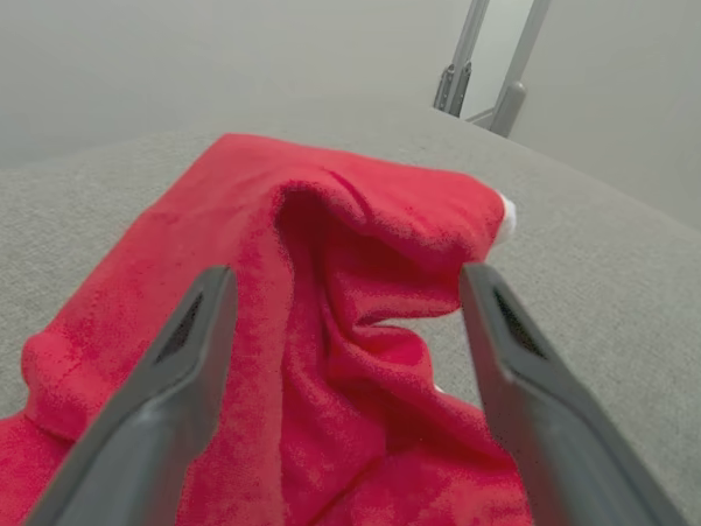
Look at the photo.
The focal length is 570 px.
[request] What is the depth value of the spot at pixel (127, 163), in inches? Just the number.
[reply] 15.1
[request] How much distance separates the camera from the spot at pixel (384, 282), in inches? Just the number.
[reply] 5.7
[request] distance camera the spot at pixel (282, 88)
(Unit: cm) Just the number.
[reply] 88.8
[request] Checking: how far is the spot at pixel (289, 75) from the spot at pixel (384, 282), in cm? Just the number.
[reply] 79.7
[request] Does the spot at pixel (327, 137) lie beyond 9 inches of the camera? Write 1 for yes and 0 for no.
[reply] 1
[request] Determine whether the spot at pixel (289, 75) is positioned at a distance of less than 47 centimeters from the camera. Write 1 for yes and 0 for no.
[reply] 0
